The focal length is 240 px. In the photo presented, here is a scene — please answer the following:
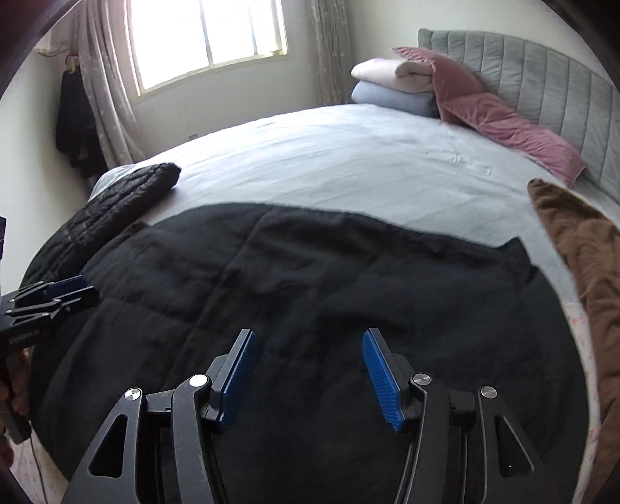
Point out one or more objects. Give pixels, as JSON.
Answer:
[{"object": "brown garment", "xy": [581, 264]}]

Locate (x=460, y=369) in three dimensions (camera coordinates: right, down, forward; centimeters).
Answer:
(10.5, 6.9, 13.3)

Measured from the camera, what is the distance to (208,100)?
4.881 ft

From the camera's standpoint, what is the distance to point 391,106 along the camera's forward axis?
0.995 meters

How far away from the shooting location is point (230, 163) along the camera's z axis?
0.540 m

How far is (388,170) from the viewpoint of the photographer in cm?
42.0

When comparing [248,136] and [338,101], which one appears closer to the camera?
[248,136]

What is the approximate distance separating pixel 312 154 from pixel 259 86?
69.99 inches

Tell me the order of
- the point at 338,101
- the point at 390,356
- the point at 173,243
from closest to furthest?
the point at 390,356, the point at 173,243, the point at 338,101

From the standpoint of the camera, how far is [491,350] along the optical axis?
0.440 feet

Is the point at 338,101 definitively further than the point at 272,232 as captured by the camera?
Yes

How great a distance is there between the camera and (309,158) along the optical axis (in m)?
0.491

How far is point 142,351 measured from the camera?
0.478 ft

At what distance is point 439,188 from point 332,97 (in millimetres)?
2027

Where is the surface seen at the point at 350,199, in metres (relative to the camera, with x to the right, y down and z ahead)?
(0.060, -0.107, 0.344)

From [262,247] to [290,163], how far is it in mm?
345

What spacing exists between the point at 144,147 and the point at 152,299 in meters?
2.078

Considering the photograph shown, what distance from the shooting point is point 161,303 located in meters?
0.178
